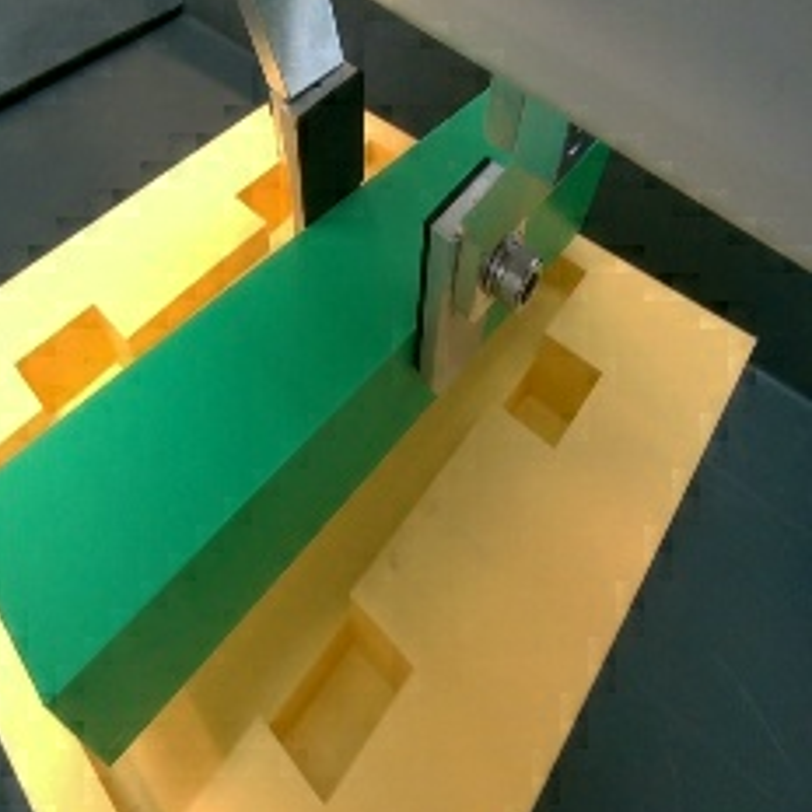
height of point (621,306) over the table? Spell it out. Fifty-four millimetres
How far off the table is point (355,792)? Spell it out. Fifty-four millimetres
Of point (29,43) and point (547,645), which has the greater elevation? Point (547,645)
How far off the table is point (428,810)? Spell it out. Fifty-four millimetres
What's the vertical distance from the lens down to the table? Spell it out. One hundred ninety-two millimetres
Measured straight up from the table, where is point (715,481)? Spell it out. Zero millimetres
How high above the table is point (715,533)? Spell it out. Zero millimetres
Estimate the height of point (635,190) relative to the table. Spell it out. Thirty-eight millimetres
